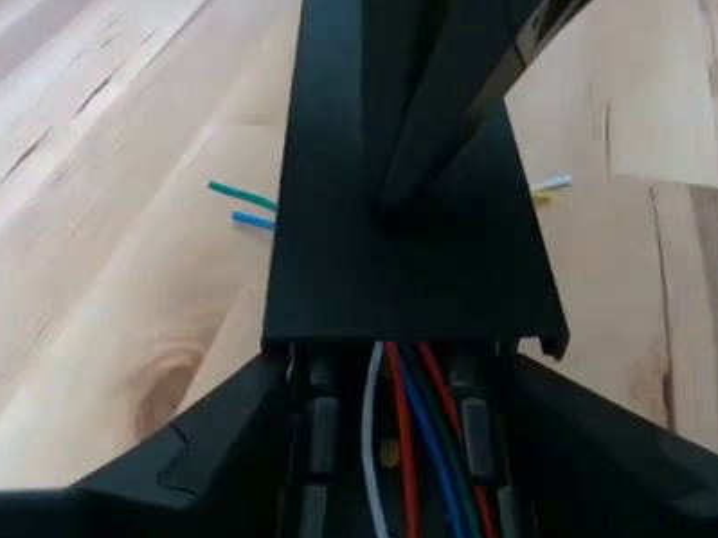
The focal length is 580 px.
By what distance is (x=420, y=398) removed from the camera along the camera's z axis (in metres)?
0.096

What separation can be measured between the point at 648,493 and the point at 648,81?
0.636ft

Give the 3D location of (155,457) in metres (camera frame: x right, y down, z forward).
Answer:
(-0.023, 0.021, 0.064)

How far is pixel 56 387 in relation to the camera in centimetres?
14.6

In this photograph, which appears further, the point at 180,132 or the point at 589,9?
the point at 589,9

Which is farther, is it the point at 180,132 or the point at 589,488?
the point at 180,132

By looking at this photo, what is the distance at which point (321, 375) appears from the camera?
93mm

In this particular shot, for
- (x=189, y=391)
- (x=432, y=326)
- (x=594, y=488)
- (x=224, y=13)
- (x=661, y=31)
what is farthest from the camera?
(x=224, y=13)

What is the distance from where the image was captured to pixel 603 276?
0.159 m

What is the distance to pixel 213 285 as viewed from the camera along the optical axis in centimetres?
16.5

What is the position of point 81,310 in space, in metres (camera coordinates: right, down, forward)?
(-0.078, 0.012, 0.162)

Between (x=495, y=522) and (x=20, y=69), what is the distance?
262 mm

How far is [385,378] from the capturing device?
104 mm

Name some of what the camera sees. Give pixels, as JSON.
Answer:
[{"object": "cables", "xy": [409, 493]}]

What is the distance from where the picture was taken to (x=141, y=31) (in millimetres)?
261

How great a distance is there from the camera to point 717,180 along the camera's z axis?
0.181 metres

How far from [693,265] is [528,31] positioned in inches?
3.95

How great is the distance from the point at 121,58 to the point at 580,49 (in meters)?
0.189
